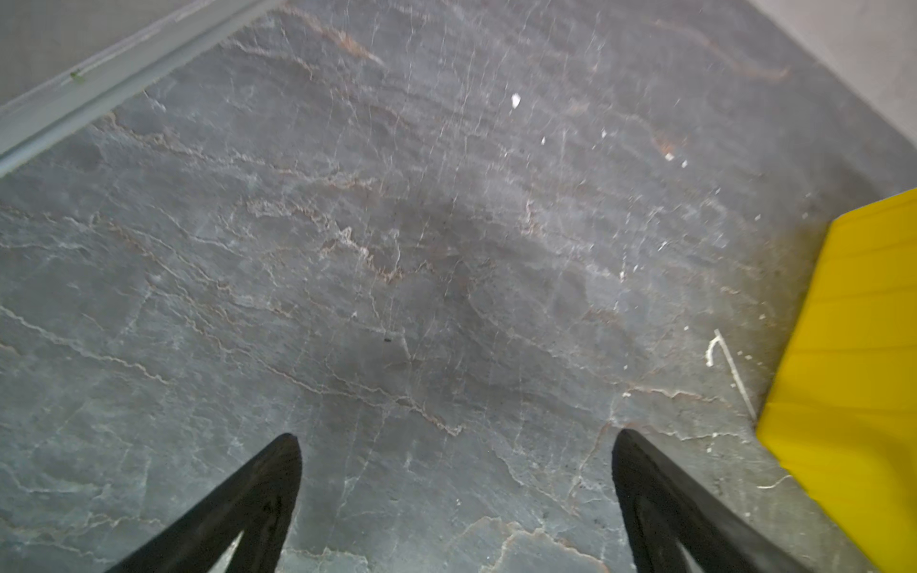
The side offset from the fingertips to the yellow bin at <838, 419> works out to 204 millimeters right.
The camera is separated from the yellow bin at <838, 419> by 171 millimeters.
